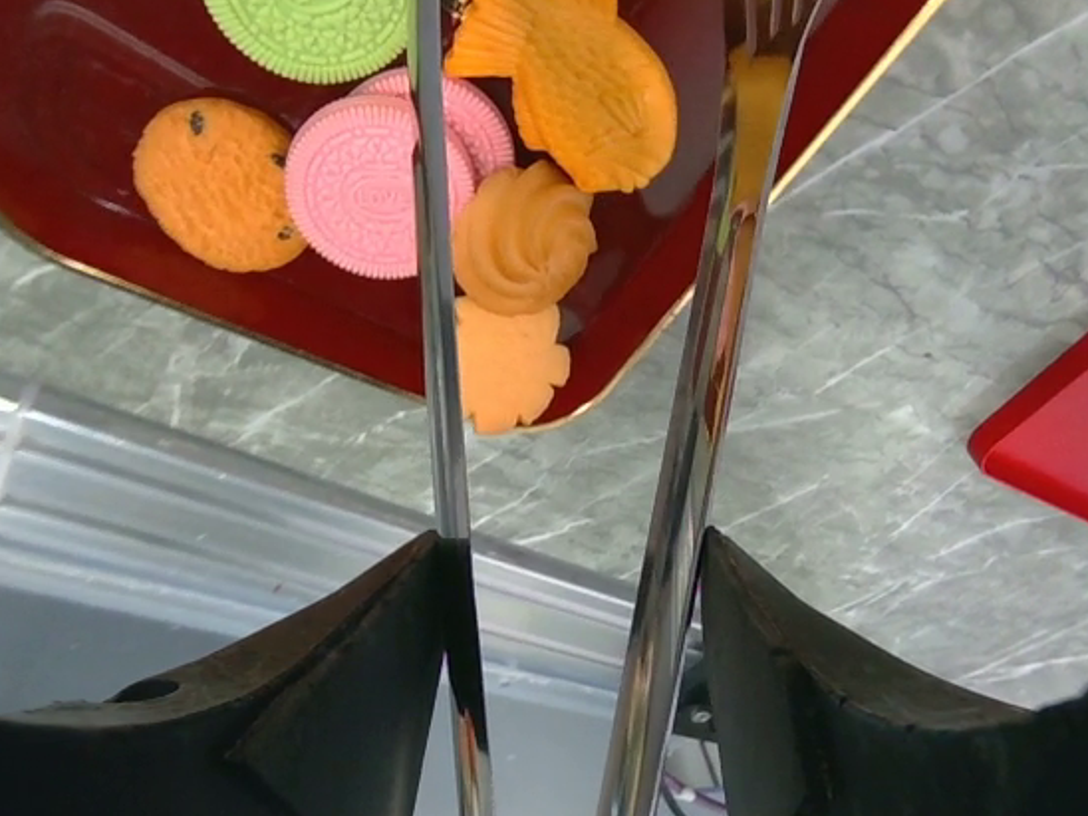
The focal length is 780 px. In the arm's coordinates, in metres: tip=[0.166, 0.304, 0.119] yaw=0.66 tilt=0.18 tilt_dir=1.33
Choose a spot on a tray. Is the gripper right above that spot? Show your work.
Tray: pixel (62, 70)
Going straight down, the gripper lands at: (538, 309)
Gap right in the picture ≈ -0.099 m
Gap up in the picture ≈ 0.062 m
Picture right, in the arm's axes = (cos(yaw), sin(yaw)) = (cos(0.66), sin(0.66)) = (0.790, 0.613)
Picture up, in the arm's axes = (-sin(yaw), cos(yaw)) = (-0.613, 0.790)
Move = gap right × picture right + gap up × picture up = -0.099 × (0.790, 0.613) + 0.062 × (-0.613, 0.790) = (-0.116, -0.012) m
Target = tip + move = (0.166, 0.304) + (-0.116, -0.012) = (0.050, 0.292) m
Distance to move = √((-0.116)² + (-0.012)²) = 0.117 m
Lined up (within 0.02 m)? 0.117 ≥ 0.02, so no
